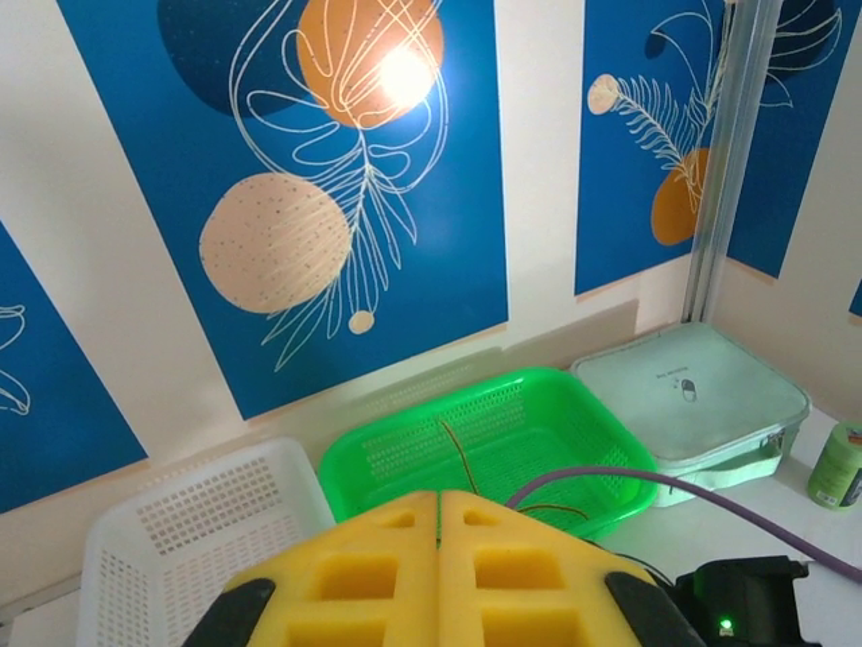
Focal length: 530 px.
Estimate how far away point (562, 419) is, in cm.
76.6
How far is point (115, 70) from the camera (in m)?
0.474
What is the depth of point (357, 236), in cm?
65.3
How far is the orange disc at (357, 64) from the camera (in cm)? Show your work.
True span: about 15.6 cm
Endpoints: (301, 64), (441, 64)
Span in pixels = 441 - 301 = 140 px
Distance from the camera = focal length * true span / span in pixels = 530 * 15.6 / 140 = 59.1 cm
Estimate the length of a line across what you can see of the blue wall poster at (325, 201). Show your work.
True span: about 41.9 cm
Endpoints: (151, 209), (501, 193)
Span in pixels = sqrt((501 - 151)^2 + (209 - 193)^2) = 350 px
